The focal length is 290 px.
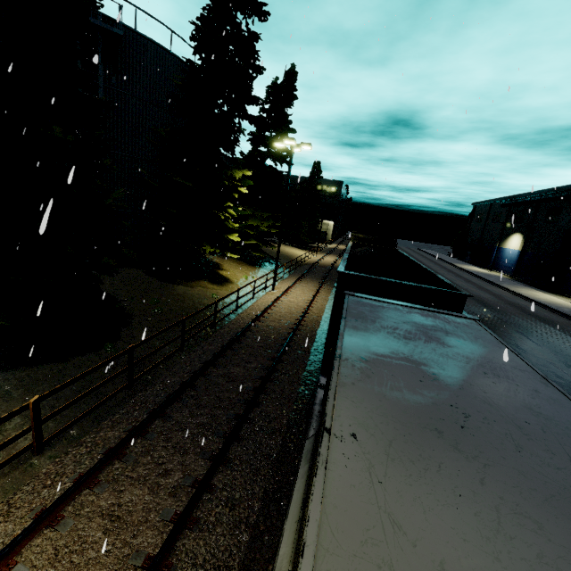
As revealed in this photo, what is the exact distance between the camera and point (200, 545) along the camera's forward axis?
15.6 feet

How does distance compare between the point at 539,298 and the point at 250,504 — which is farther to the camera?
the point at 539,298

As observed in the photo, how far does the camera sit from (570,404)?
2826mm

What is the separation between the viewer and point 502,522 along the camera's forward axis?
4.99 feet

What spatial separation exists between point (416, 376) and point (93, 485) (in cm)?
621

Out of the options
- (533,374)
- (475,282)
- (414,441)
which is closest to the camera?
(414,441)

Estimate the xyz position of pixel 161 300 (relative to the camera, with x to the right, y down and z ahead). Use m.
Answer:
(-5.92, 0.71, 13.68)

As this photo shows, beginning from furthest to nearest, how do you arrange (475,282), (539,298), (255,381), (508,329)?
(475,282)
(539,298)
(508,329)
(255,381)

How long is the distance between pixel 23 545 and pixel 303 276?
23.9m

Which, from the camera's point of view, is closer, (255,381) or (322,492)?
(322,492)

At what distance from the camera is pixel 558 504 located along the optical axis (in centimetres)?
168

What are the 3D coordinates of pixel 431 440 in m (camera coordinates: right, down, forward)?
(1.05, 1.11, 2.05)

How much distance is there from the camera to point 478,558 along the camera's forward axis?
1334 mm

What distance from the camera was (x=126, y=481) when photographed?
562cm

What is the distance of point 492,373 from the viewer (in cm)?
325

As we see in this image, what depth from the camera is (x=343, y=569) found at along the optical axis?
3.98 ft

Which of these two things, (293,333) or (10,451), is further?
(293,333)

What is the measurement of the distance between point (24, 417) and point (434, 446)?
841cm

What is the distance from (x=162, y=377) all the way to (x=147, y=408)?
5.11ft

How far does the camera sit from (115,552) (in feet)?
14.8

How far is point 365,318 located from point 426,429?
8.04 feet

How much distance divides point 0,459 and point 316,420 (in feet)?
20.6

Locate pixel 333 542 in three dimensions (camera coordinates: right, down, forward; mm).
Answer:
(219, 1178, 1312)
